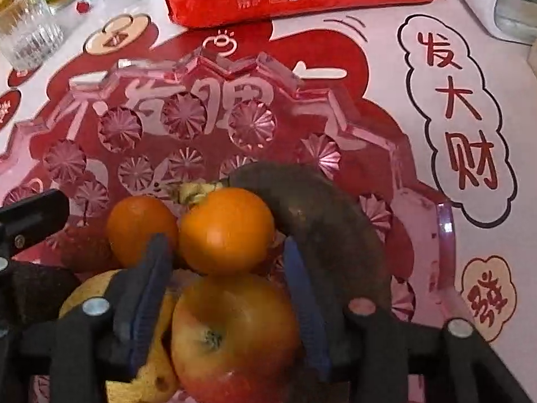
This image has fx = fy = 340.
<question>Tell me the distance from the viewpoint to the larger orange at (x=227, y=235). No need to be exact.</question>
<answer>13 centimeters.</answer>
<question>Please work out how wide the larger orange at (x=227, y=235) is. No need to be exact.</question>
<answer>4 centimeters.</answer>
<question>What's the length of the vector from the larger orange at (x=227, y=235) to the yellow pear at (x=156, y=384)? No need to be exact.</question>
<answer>7 centimeters.</answer>
